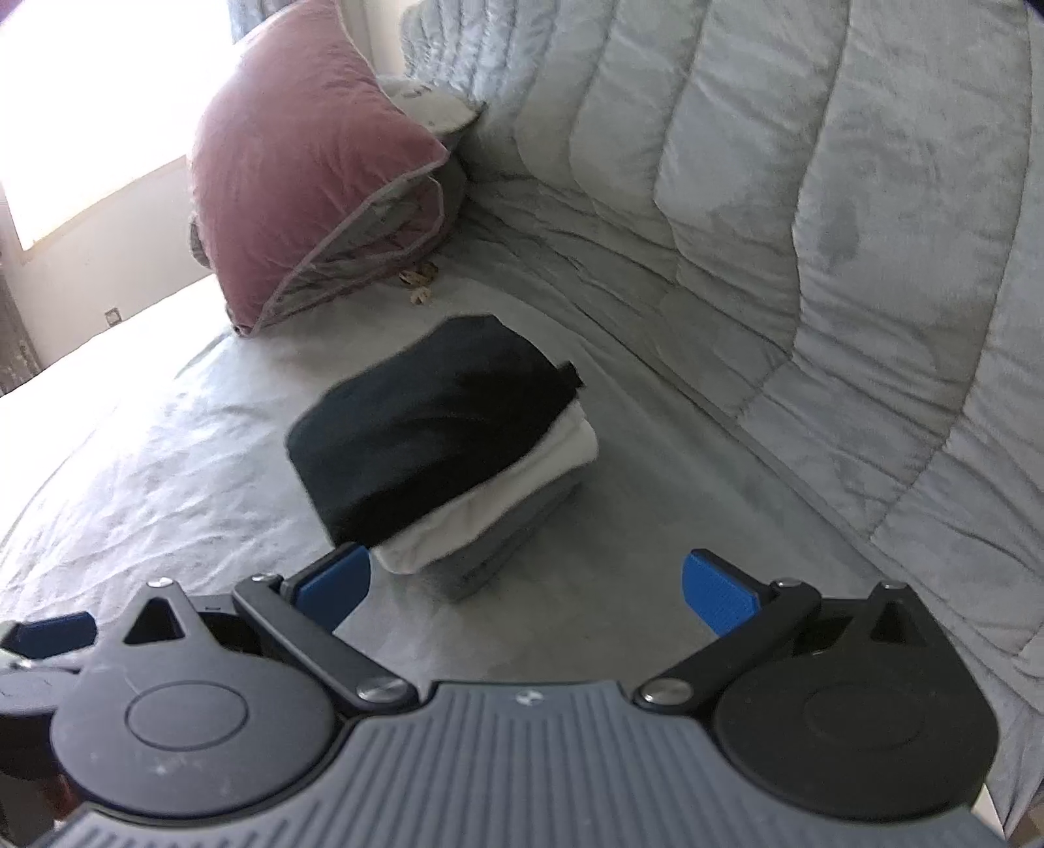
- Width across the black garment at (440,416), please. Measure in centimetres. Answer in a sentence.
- For the black garment at (440,416), the width is 17.0 cm.
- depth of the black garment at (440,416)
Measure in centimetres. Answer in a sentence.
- From the viewpoint of this photo, the black garment at (440,416) is 28.8 cm away.
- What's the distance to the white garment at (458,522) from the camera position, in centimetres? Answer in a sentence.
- The distance between the lens and the white garment at (458,522) is 29.0 cm.
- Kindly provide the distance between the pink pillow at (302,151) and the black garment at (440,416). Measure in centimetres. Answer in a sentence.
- As the crow flies, the pink pillow at (302,151) to the black garment at (440,416) is 46.0 cm.
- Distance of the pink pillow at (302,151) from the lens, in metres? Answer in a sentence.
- From the lens, the pink pillow at (302,151) is about 0.488 m away.
